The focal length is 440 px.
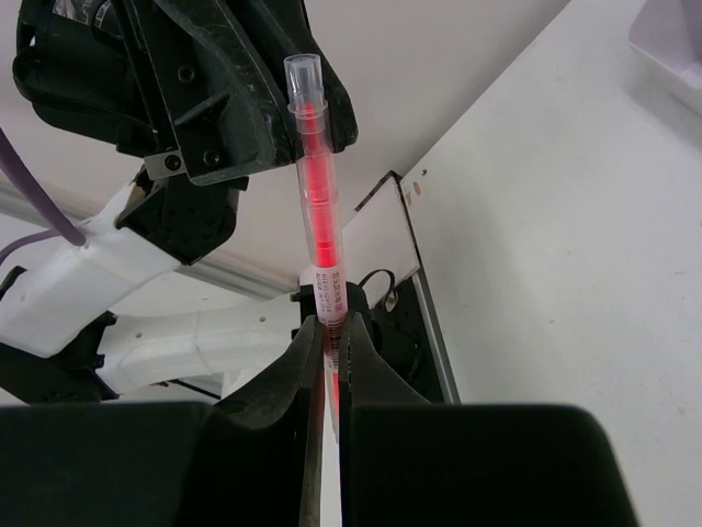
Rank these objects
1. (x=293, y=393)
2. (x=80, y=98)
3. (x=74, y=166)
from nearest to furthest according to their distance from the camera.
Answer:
(x=293, y=393), (x=80, y=98), (x=74, y=166)

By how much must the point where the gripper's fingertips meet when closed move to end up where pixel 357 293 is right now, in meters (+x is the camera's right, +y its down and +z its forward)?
(0.009, 0.008, 0.279)

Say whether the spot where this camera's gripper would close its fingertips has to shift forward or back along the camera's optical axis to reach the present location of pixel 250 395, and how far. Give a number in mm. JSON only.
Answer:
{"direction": "back", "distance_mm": 70}

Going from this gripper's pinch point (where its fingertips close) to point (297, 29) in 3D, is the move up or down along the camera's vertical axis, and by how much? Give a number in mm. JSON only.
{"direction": "up", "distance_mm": 87}

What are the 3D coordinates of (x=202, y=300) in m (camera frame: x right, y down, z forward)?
(-0.281, 0.063, 0.808)

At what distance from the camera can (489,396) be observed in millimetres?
395

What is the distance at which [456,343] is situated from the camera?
451 millimetres

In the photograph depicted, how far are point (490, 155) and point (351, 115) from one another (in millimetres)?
444

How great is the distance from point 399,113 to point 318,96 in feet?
1.748

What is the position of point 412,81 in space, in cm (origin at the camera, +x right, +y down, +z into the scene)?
(7.9, -24.2, 56.6)

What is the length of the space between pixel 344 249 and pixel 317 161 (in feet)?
2.021

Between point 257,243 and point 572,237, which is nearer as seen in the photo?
point 572,237

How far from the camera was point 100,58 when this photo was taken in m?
0.216

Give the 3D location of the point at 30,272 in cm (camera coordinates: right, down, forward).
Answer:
(-25.5, 0.5, 33.9)

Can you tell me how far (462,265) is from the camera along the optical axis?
484mm

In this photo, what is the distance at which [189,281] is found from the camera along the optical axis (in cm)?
77.0

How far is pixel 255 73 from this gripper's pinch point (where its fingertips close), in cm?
8.1

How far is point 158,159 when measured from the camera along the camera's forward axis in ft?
0.563

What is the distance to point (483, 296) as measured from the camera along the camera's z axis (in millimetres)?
443

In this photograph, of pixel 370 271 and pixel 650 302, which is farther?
pixel 370 271

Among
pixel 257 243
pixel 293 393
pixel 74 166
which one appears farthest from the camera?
pixel 257 243

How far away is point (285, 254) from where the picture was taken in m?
0.774

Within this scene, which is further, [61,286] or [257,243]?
[257,243]

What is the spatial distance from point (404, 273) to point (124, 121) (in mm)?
388

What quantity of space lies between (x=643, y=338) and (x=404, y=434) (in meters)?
0.343

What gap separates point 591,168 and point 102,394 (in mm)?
498

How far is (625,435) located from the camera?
294mm
